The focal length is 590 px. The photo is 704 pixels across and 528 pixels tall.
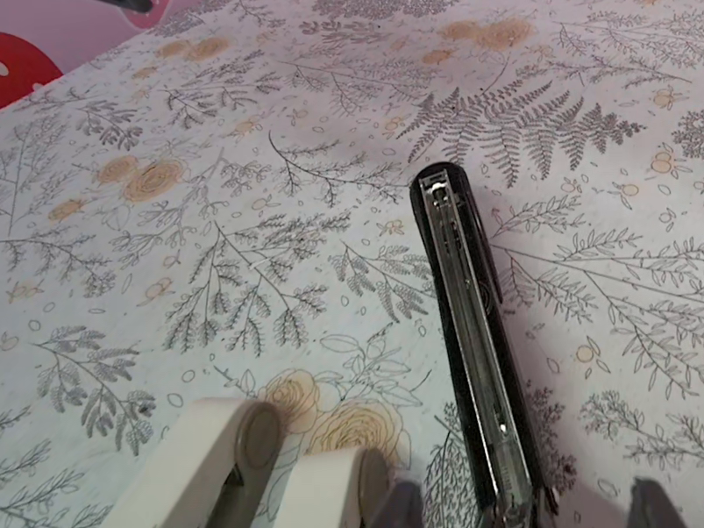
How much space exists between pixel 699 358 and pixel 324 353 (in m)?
0.166

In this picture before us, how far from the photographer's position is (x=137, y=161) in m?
0.473

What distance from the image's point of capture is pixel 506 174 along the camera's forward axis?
12.82 inches

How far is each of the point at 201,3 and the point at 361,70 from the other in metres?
0.281

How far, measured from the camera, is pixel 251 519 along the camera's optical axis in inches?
10.00

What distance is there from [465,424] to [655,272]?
0.118 metres

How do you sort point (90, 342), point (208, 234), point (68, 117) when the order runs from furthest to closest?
point (68, 117) → point (208, 234) → point (90, 342)

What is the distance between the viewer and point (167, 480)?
23.4 centimetres

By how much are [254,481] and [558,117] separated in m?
0.243

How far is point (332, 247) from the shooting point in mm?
339

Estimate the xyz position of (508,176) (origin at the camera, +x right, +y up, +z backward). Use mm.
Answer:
(88, 46, -323)

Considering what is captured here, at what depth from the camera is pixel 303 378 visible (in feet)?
0.945

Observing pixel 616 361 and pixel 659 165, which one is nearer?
pixel 616 361

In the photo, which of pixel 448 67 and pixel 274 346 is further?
pixel 448 67

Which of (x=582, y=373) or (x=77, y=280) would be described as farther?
(x=77, y=280)

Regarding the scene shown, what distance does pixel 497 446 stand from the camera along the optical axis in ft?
0.617

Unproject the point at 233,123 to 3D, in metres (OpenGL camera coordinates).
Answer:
(-0.081, 0.099, -0.467)

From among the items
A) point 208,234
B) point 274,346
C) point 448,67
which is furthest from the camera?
point 448,67

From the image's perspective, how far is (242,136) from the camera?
45.0 centimetres

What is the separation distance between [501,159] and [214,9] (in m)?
0.422

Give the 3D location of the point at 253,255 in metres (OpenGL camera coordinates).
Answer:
(-0.049, 0.006, -0.358)

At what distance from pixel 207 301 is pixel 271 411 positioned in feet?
0.330

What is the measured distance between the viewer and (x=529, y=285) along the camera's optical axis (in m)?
0.270
